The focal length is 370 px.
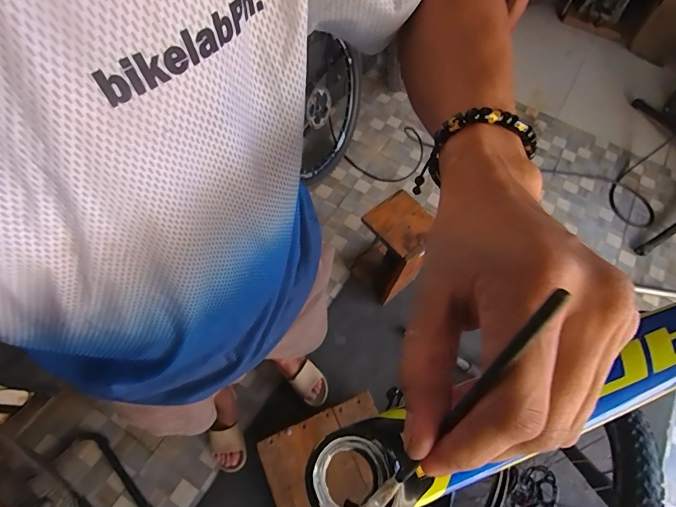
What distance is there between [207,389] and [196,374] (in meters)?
0.039

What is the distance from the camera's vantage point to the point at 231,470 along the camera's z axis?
1179 millimetres

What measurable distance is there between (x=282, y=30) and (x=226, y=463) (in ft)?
4.318

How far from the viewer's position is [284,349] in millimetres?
612

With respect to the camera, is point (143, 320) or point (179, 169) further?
point (143, 320)

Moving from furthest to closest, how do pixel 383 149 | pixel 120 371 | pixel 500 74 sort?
1. pixel 383 149
2. pixel 120 371
3. pixel 500 74

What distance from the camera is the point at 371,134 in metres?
2.042

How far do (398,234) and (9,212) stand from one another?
1.092 m

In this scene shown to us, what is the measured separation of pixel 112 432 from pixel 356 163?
154.4 cm

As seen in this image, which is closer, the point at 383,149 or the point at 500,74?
the point at 500,74

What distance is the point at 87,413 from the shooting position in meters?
1.235

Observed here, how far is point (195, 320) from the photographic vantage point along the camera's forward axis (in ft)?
1.004

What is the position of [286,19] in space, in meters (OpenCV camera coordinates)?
(-0.030, -0.134, 0.218)

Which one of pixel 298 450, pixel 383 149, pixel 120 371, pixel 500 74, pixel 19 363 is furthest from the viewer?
pixel 383 149

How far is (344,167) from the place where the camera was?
1.906m

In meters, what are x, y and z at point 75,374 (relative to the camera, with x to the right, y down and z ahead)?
(-0.272, 0.126, 0.370)

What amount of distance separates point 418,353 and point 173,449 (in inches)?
53.60

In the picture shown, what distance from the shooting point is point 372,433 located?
0.212 meters

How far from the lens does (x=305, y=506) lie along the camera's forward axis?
31.35 inches

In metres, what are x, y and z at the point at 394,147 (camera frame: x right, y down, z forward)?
(0.300, -0.557, 1.991)

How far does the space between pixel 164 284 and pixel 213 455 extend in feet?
3.946

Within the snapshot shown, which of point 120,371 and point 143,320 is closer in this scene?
point 143,320

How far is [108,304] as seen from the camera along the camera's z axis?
25.1cm
